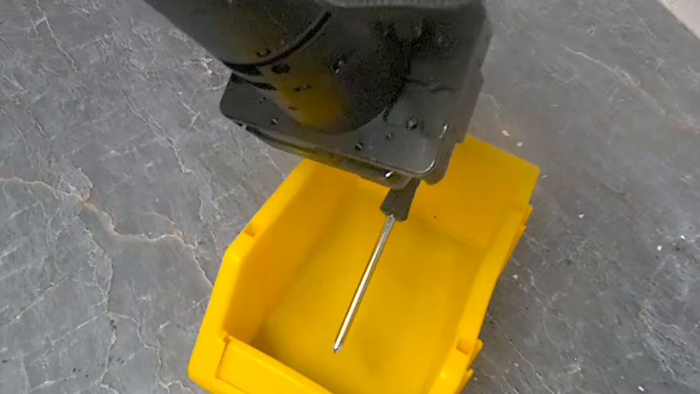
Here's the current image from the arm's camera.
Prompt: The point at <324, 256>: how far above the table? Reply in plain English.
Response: The point at <324, 256> is 0.0 inches above the table.

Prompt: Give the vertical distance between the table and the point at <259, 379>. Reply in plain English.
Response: Relative to the table, the height of the point at <259, 379> is 1.6 inches.

